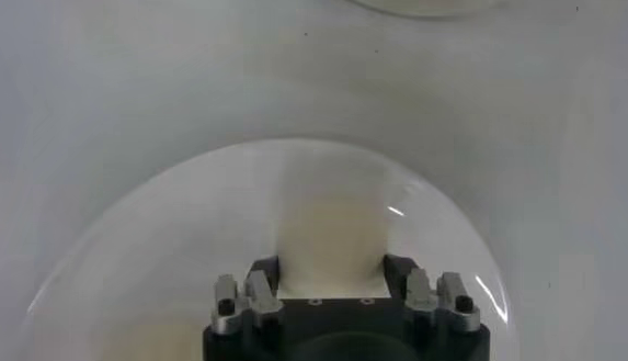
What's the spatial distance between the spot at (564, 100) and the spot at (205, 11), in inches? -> 11
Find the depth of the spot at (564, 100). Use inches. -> 11
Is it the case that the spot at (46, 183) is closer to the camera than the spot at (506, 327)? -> yes
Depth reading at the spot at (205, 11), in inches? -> 9
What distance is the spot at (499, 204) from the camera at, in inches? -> 11
